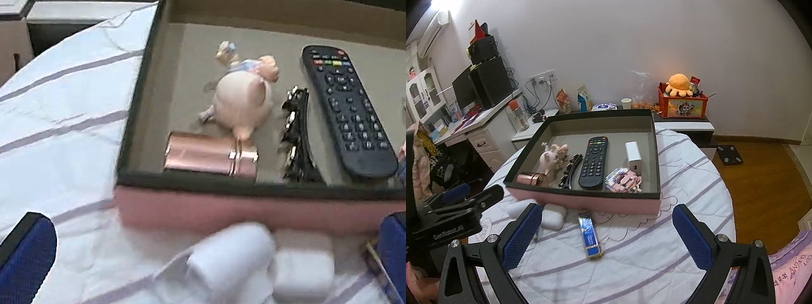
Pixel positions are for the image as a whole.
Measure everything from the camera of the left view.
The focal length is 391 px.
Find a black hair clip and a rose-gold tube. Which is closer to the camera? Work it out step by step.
Black hair clip: at (296, 136), depth ≈ 27.3 cm
Rose-gold tube: at (210, 159), depth ≈ 21.6 cm
Compare the depths: 21.6 < 27.3
Closer to the camera: rose-gold tube
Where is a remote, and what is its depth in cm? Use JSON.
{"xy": [347, 111], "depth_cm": 28.9}
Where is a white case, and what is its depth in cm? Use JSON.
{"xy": [306, 266], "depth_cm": 20.6}
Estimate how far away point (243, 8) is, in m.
0.38
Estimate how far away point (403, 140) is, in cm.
29.5
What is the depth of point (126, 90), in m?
0.31
